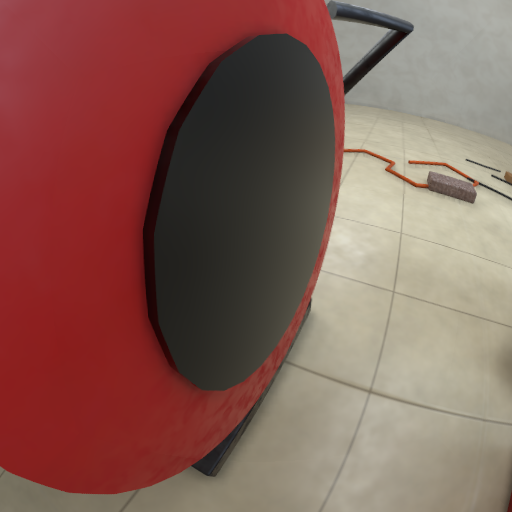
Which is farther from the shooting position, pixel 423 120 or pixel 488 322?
pixel 423 120

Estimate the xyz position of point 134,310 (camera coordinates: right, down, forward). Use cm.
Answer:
(-7.3, 3.3, 14.3)

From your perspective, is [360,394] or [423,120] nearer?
[360,394]

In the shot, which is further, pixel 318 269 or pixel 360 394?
pixel 360 394

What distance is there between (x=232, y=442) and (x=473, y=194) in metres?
2.098

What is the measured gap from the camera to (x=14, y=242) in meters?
0.072

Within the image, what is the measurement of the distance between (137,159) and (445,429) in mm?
949

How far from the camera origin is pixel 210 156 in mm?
153

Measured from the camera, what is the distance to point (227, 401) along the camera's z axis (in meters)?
0.321

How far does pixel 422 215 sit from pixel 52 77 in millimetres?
1731

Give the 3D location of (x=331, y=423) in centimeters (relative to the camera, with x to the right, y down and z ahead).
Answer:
(21.6, 47.9, 62.2)

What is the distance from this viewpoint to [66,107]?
7.5cm

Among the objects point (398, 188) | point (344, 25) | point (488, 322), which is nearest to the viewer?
point (488, 322)

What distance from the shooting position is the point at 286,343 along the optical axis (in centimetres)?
53.8

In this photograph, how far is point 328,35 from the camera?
0.991ft

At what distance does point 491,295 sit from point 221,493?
4.341 feet

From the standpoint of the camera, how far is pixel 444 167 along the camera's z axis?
2011 millimetres

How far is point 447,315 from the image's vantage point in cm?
83.8

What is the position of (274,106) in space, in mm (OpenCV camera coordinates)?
(16, -132, 205)

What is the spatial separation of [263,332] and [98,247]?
0.267 meters

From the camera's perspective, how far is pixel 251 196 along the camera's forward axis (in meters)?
0.214

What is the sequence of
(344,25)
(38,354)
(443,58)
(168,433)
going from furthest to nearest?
(344,25)
(443,58)
(168,433)
(38,354)

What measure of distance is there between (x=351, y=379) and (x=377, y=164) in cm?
191.1
